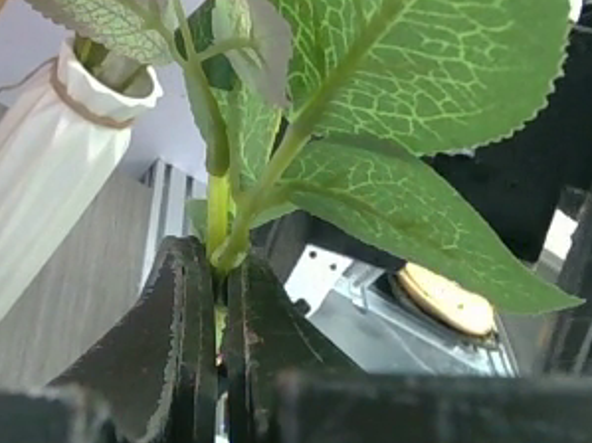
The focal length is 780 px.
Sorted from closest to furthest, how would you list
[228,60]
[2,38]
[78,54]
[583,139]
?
[228,60] → [583,139] → [78,54] → [2,38]

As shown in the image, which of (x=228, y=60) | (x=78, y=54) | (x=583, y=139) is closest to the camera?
(x=228, y=60)

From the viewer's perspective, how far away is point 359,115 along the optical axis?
114 mm

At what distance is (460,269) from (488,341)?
1.050m

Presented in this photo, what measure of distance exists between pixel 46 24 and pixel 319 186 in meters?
0.726

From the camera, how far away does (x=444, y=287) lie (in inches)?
42.76

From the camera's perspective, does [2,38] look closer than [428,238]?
No

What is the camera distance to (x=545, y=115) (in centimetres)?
24.9

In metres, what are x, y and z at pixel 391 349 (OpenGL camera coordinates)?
(0.111, -0.150, -0.952)

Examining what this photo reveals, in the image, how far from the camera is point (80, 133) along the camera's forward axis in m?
0.459

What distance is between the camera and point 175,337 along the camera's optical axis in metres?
0.095

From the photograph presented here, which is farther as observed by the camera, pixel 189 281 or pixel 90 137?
pixel 90 137

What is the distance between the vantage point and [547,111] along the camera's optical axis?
0.814 feet

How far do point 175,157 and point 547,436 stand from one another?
882 mm

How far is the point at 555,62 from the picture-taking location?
0.098 m

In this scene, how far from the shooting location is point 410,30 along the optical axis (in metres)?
0.102

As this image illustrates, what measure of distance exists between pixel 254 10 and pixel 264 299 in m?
0.040

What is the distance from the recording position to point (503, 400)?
0.117ft

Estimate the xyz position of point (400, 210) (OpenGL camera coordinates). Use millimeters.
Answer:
(16, 2, -123)

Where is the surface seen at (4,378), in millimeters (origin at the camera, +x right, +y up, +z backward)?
(-213, -115, -563)

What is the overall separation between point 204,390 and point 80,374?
0.045 feet

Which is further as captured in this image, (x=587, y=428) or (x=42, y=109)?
(x=42, y=109)

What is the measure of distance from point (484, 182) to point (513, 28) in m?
0.175
